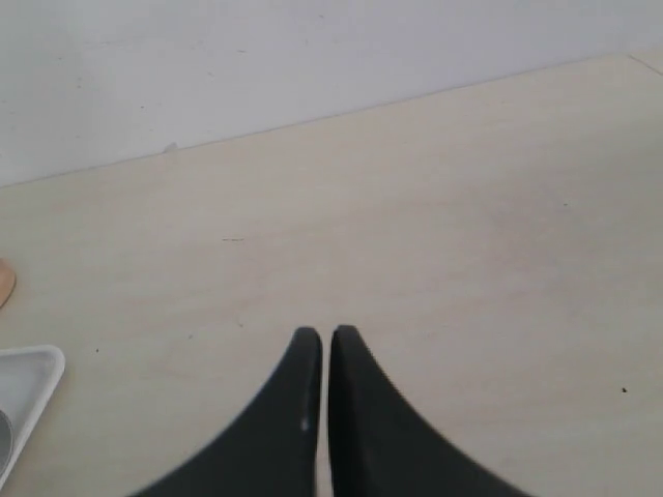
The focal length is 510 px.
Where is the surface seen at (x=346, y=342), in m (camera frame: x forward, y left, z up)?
(0.109, -0.004, -0.024)

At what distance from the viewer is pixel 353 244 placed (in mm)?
442

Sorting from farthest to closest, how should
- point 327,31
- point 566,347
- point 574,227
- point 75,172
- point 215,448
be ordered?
point 75,172
point 327,31
point 574,227
point 566,347
point 215,448

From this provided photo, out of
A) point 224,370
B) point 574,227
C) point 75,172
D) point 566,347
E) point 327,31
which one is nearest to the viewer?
point 566,347

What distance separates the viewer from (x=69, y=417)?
0.352 meters

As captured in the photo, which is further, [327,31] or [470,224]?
[327,31]

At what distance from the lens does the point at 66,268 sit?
20.04 inches

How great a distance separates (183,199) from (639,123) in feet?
1.561

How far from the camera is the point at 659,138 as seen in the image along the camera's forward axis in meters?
0.475

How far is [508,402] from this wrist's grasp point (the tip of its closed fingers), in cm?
21.2

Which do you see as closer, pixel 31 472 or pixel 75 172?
pixel 31 472

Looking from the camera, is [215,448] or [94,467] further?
[94,467]

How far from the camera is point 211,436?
316mm

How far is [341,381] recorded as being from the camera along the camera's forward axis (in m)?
0.094

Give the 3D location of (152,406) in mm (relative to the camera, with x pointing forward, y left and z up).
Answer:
(345, 119, -119)

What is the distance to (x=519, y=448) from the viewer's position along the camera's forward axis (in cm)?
27.0

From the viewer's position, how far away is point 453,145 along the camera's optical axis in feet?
1.788

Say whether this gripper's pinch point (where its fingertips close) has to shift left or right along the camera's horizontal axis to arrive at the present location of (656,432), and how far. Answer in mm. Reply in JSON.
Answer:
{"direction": "right", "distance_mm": 167}

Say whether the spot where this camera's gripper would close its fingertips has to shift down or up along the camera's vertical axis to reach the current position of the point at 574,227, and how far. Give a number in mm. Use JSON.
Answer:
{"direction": "up", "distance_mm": 33}

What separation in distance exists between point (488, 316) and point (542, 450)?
9.7 cm

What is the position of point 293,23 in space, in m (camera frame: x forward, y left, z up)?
(0.600, 0.042, 0.240)

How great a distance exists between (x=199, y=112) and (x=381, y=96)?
0.774 ft

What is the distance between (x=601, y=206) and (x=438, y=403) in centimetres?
22.5

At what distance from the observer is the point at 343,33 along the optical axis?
61.0 cm

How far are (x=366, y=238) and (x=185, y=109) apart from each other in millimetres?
343

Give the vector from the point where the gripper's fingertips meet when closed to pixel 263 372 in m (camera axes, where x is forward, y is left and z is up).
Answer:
(0.228, 0.044, -0.066)

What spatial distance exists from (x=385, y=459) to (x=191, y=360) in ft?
1.079
